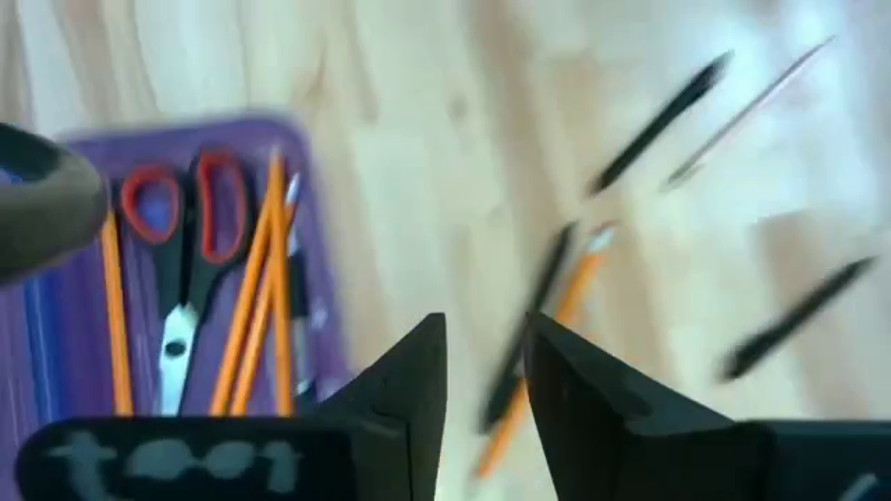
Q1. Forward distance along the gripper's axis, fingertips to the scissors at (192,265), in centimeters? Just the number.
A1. 14.0

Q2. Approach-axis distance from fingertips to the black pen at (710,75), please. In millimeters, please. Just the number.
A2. 258

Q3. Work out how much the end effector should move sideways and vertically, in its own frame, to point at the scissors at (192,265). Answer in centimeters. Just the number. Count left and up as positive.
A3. +15.5, -3.7

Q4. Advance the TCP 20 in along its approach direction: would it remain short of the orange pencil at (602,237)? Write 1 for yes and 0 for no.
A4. 0

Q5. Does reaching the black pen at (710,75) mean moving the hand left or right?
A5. right

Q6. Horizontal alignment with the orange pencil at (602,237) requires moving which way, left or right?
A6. right

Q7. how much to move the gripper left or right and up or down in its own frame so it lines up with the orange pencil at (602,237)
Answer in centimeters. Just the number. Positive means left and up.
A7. -9.3, -3.7

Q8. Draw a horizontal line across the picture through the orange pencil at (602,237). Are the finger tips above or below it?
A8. below

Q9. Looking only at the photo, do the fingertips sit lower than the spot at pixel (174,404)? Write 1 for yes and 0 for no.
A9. 0

